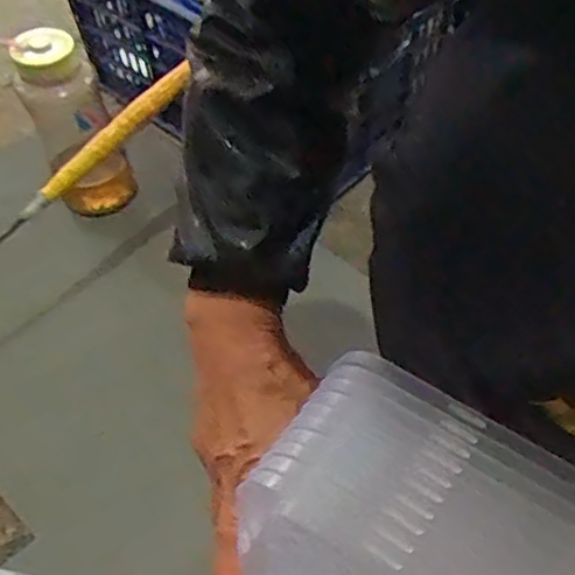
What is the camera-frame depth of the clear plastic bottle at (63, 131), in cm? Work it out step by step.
Edges: (32, 29), (113, 213)
Physical size across the view ≈ 23.3 cm
Size in pixels = √((113 − 32)² + (213 − 29)²) = 201 px
Focal length ≈ 660 px
Depth = focal length × physical size ÷ size in pixels = 660 × 23.3 ÷ 201 = 76.5 cm
